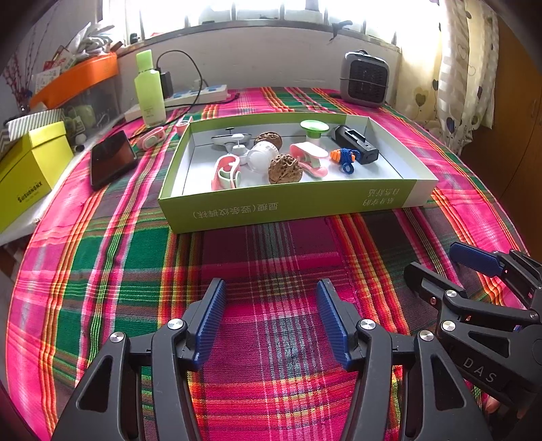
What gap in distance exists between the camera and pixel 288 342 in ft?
0.343

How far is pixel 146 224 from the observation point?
157mm

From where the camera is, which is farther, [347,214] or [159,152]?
[159,152]

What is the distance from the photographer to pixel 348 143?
0.218 m

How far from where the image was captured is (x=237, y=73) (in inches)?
18.97

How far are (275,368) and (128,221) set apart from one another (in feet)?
0.560

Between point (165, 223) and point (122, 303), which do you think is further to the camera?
point (165, 223)

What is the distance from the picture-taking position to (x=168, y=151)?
23.2 centimetres

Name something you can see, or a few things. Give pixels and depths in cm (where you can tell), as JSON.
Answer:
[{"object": "green-topped spool", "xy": [314, 130], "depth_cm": 20.1}, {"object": "green bottle", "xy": [149, 88], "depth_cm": 25.6}, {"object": "small grey heater", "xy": [365, 80], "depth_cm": 34.1}, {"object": "yellow box", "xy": [26, 173]}, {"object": "pink clip", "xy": [309, 156], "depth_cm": 18.5}, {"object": "power strip", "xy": [190, 96], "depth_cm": 35.7}]

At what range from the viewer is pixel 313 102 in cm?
37.4

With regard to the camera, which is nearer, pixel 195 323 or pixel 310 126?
pixel 195 323

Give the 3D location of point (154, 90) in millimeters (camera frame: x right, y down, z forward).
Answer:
(-206, -247, 264)

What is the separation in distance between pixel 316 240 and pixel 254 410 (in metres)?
0.119

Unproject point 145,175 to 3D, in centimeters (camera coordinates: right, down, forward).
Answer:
(-14.3, -6.2, 20.1)

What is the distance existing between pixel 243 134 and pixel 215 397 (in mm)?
225

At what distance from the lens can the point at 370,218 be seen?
0.162 metres

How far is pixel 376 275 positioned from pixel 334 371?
70mm

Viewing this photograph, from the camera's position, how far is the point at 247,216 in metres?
0.146
